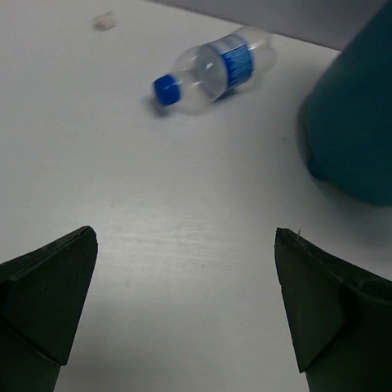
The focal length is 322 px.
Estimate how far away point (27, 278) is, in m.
0.090
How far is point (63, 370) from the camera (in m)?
0.278
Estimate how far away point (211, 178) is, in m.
0.367
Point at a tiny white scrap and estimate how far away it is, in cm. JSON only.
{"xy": [105, 21], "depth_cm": 38.4}
